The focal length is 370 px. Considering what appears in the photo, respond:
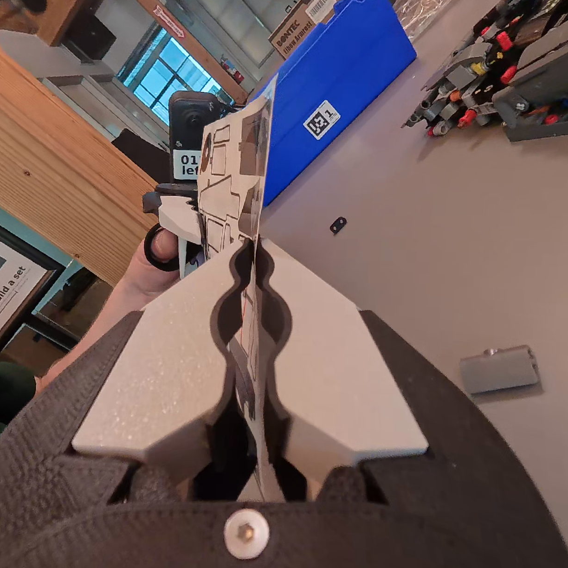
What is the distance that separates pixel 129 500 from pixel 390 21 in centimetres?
52.9

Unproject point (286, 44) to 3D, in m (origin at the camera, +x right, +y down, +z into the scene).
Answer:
(-0.001, -0.579, 0.889)

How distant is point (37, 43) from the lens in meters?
4.13

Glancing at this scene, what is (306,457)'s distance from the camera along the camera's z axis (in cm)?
7.3

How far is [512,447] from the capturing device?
135 millimetres

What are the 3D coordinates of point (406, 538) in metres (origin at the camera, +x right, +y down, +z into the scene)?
(0.016, 0.033, 0.052)

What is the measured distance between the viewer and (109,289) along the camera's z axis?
2959 mm

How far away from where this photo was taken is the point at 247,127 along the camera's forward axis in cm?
14.1

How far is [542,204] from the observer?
19.0 centimetres

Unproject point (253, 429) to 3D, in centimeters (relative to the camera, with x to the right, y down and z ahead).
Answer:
(-1.5, 6.6, 17.4)

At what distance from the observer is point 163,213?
257mm

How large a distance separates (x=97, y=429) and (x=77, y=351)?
16.00 inches

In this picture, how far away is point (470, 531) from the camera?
0.187ft

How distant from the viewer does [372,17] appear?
0.43m
